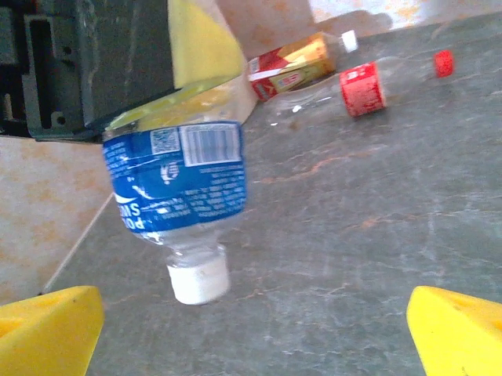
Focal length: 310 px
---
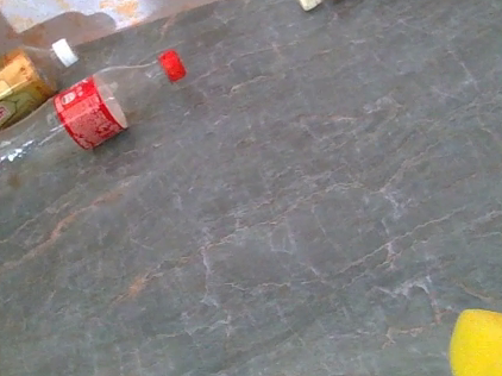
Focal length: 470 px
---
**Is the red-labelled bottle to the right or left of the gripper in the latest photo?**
left

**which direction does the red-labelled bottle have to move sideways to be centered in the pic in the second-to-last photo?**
left

